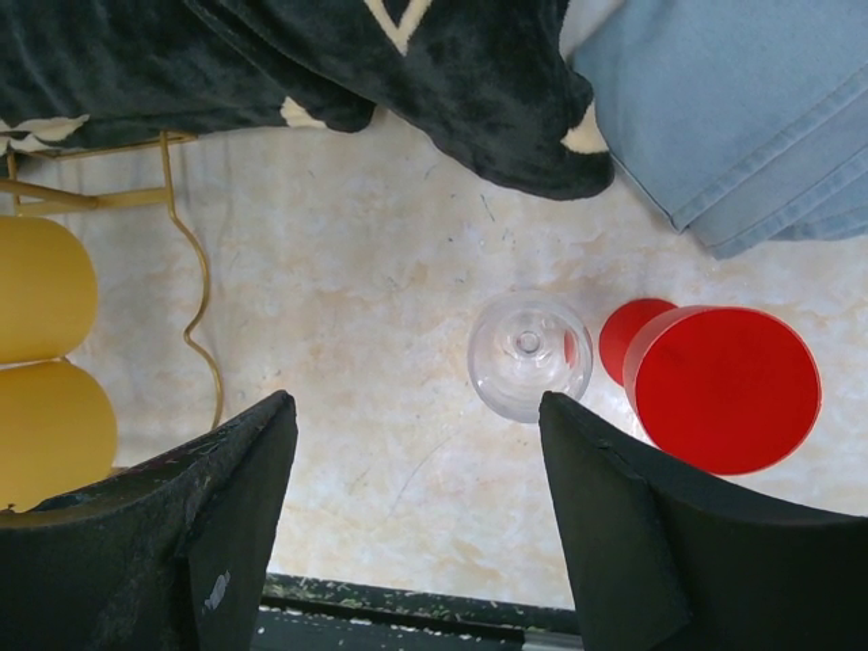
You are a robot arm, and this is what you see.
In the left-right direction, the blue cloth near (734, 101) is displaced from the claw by 207 millimeters to the right.
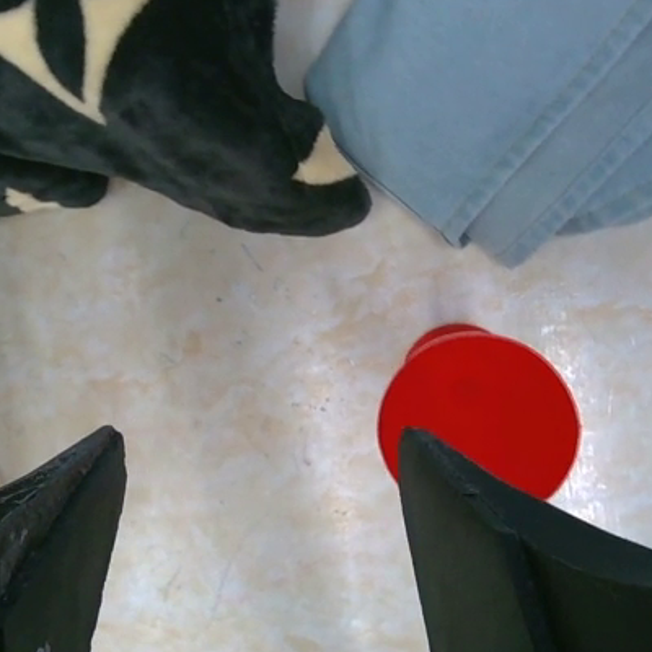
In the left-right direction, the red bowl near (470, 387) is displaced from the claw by 84 millimeters to the right.
